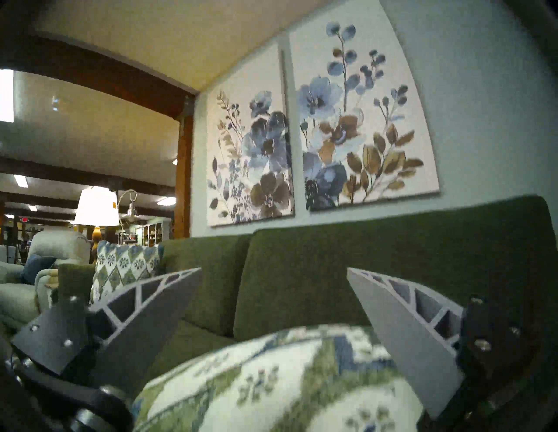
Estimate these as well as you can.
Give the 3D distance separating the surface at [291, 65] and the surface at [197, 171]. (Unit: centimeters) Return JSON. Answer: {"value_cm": 118.5}
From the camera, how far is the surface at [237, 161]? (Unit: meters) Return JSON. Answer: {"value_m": 1.506}
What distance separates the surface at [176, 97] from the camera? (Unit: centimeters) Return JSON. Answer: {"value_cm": 195.5}
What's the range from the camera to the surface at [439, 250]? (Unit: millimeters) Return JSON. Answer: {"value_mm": 462}
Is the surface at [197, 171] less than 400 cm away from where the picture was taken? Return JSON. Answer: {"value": true}
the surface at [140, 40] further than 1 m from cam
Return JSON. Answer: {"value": true}
